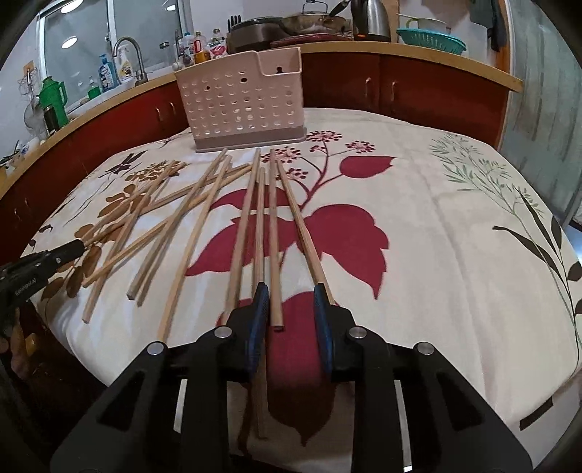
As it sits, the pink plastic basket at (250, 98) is 13.6 centimetres tall.
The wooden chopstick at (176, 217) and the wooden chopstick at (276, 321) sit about 14.8 centimetres from each other.
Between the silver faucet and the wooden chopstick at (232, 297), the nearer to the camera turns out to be the wooden chopstick.
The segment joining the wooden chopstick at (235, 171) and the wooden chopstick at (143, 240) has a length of 13.7 centimetres.
